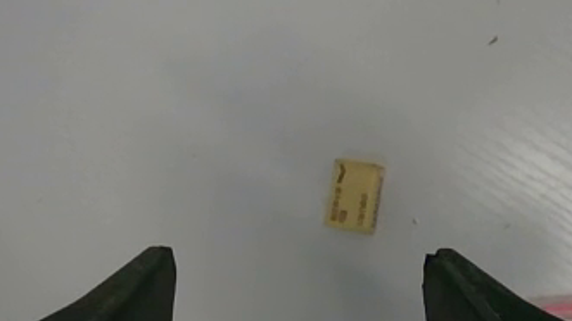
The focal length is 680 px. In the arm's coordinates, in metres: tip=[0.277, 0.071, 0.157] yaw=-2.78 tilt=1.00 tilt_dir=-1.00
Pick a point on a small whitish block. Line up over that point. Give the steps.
Small whitish block: at (356, 180)
Where the gripper would land: (419, 253)
Gap right in the picture: about -0.026 m
Gap up in the picture: about 0.033 m
Picture right, in the arm's axes = (cos(yaw), sin(yaw)) = (cos(-2.78), sin(-2.78)) = (-0.935, -0.354)
Picture up, in the arm's axes = (-sin(yaw), cos(yaw)) = (0.354, -0.935)
Move = gap right * picture right + gap up * picture up = -0.026 * (-0.935, -0.354) + 0.033 * (0.354, -0.935) = (0.036, -0.022) m
New position = tip + move = (0.277, 0.071) + (0.036, -0.022) = (0.313, 0.049) m
Length of the move = sqrt(0.036^2 + (-0.022)^2) = 0.042 m
Lined up to begin with (within 0.02 m)? 0.042 >= 0.02, so no
